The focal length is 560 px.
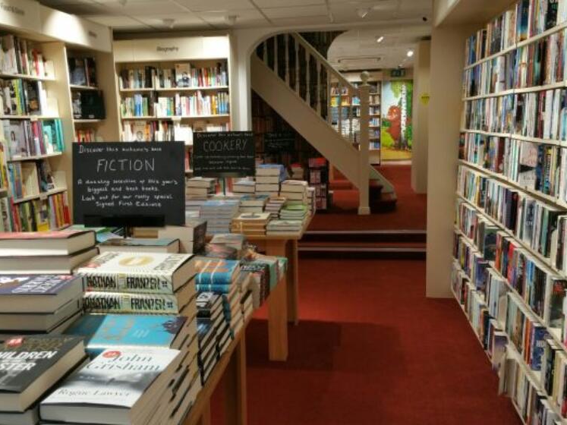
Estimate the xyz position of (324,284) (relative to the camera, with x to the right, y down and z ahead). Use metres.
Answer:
(0.42, 0.74, 5.74)

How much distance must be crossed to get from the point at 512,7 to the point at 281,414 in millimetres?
2795

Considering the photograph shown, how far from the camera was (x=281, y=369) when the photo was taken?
376 cm

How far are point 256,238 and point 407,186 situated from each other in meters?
8.66

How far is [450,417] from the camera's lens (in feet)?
10.3

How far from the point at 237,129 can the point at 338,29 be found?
1829mm

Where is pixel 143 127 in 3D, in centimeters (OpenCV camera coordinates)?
(-181, -110, 710)

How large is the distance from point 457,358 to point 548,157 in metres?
1.76

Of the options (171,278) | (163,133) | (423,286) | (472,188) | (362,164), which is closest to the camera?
(171,278)

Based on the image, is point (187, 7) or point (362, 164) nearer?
point (187, 7)

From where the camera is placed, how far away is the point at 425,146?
10.6 m

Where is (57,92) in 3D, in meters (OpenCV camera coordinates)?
(-2.21, -1.17, 5.32)

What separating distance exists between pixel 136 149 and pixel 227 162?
2042mm

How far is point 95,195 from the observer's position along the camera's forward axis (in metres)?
2.34

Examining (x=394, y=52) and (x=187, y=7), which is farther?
(x=394, y=52)

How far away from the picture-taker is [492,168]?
3776 millimetres

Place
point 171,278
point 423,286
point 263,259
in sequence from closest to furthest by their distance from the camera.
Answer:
1. point 171,278
2. point 263,259
3. point 423,286

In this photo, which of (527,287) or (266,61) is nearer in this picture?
(527,287)

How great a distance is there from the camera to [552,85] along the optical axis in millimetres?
2606

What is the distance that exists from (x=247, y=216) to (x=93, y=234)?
7.20 feet

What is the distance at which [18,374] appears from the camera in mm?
1012

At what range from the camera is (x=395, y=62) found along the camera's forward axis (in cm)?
1554

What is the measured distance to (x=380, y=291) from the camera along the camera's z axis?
216 inches
